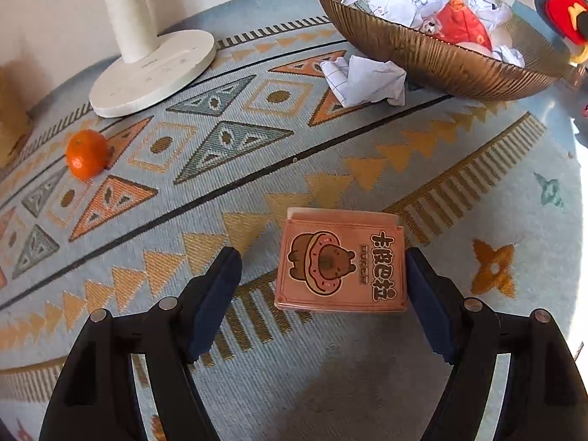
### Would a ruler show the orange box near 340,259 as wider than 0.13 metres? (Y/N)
N

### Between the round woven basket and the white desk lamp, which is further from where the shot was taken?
The farther one is the white desk lamp.

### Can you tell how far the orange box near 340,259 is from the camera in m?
About 0.105 metres from the camera.

